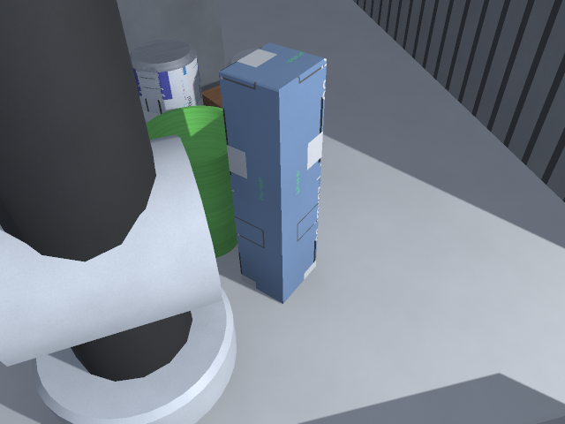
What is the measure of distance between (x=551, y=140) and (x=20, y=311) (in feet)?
1.67

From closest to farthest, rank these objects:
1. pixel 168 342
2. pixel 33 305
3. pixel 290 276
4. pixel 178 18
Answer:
pixel 33 305 → pixel 168 342 → pixel 290 276 → pixel 178 18

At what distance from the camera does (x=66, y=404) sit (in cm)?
26.0

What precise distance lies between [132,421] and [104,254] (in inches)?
4.25

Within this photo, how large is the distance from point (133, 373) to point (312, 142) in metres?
0.17

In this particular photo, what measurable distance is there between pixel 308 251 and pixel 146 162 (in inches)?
6.91

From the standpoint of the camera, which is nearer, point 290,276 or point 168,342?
point 168,342

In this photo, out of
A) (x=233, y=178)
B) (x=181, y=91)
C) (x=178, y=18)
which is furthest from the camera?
(x=178, y=18)

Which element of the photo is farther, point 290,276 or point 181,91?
point 181,91

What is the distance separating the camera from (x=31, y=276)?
195 mm

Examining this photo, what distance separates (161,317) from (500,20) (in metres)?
0.52

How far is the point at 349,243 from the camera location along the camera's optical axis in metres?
0.40

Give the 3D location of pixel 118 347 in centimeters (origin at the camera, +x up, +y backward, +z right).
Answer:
(-7.1, -24.8, -8.6)

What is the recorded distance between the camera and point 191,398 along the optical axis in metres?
0.27

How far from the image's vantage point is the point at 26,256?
0.19 meters

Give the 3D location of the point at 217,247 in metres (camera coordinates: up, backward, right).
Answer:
(-0.029, -0.377, -0.052)

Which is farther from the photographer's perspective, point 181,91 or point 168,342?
point 181,91

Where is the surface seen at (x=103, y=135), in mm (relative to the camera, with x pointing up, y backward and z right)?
(28, -171, -65)

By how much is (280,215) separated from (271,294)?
0.09 meters

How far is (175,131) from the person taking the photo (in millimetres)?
365

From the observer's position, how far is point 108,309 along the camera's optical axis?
211mm

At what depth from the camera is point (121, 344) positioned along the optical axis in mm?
246

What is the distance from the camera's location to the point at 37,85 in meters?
0.15
